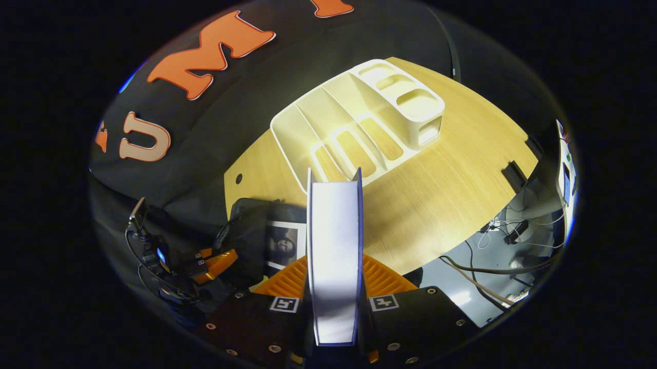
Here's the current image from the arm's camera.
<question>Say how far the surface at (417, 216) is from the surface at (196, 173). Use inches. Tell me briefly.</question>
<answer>Roughly 38.2 inches in a straight line.</answer>
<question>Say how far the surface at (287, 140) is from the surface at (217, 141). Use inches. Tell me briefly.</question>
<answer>Roughly 16.6 inches in a straight line.</answer>
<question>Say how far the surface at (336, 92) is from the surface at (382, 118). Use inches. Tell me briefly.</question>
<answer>Roughly 5.5 inches in a straight line.</answer>
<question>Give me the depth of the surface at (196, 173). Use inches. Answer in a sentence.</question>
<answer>The surface at (196, 173) sits about 25.6 inches away.</answer>
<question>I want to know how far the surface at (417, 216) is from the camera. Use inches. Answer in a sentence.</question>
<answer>I'd estimate 12.2 inches.</answer>
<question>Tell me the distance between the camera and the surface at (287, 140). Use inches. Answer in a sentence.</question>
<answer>That's 15.6 inches.</answer>
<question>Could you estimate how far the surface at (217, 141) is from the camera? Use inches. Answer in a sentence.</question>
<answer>I'd estimate 22.0 inches.</answer>
